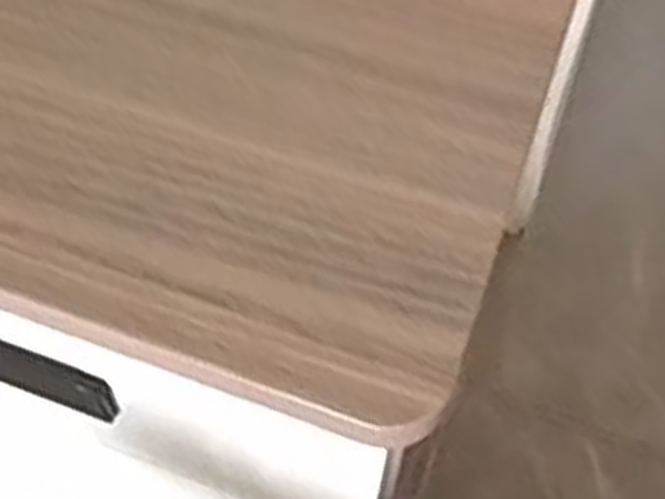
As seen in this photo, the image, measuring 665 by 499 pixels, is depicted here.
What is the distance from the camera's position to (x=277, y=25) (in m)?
0.38

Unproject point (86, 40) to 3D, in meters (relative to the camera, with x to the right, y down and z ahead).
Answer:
(-0.086, -0.073, 0.372)

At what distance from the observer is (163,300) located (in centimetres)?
32.6

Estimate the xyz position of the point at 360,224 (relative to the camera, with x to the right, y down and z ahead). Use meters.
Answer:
(0.008, -0.008, 0.340)

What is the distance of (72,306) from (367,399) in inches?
3.62

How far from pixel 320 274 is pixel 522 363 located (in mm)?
779

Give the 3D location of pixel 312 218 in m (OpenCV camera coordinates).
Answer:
(-0.006, -0.010, 0.341)

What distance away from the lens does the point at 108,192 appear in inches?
13.51

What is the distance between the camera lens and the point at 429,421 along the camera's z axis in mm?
313

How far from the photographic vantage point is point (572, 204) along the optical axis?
44.30 inches

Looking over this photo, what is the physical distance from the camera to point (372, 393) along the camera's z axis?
0.31 m

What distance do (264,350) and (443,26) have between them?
137 millimetres

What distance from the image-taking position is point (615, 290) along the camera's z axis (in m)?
1.11

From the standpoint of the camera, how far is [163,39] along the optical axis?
0.37m

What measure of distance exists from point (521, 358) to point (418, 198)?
76.3 centimetres

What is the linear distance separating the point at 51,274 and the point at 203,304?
0.154ft

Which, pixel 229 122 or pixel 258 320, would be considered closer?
pixel 258 320

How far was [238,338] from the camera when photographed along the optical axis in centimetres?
32.1

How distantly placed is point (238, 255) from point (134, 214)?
36mm
